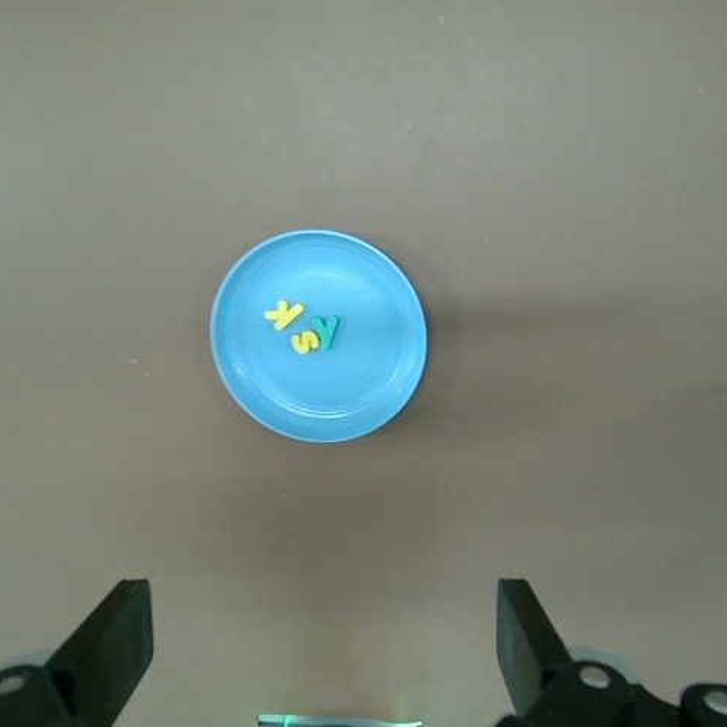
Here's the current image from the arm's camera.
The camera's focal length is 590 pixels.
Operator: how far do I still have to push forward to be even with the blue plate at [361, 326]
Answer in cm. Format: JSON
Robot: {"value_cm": 38.8}
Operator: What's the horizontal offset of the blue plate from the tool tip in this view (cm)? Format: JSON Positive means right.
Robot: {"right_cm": 0.7}
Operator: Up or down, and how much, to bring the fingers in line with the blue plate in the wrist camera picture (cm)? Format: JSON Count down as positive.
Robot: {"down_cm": -6.9}
